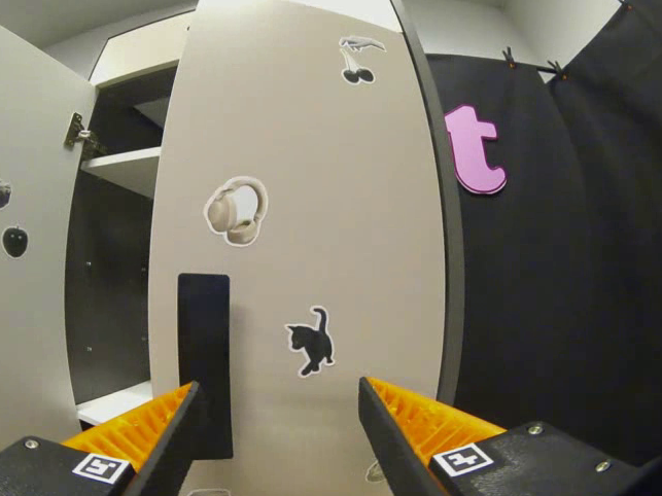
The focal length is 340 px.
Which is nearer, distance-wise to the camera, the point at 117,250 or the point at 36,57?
the point at 36,57

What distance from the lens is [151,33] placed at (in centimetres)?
39.5

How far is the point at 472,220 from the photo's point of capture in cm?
70.7

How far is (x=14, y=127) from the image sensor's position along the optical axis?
24.9 centimetres

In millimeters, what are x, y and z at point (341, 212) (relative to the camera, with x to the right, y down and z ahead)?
(9, -34, 278)

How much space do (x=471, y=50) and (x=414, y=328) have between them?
1.47 m

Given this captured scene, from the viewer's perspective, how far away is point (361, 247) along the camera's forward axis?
28.1 cm

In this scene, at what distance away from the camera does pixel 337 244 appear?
0.903 feet

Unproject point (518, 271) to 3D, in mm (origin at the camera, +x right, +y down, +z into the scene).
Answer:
(430, 65, 663)

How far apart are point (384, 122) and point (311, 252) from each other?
0.16 meters

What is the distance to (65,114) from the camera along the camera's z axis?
342 millimetres

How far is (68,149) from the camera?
365 millimetres

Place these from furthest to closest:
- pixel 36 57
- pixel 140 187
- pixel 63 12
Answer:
pixel 63 12 → pixel 140 187 → pixel 36 57

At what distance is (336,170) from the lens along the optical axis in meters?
0.28

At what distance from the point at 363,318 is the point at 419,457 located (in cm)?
19.2

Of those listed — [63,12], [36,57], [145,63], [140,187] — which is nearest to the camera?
[36,57]

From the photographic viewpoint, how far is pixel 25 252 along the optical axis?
29.4cm

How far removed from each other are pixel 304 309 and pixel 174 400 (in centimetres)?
14.8

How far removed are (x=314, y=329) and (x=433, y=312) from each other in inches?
4.39

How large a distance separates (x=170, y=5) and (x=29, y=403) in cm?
213.4

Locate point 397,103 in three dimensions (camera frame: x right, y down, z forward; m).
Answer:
(0.075, -0.165, 0.305)

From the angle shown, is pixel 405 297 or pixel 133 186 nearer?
pixel 405 297
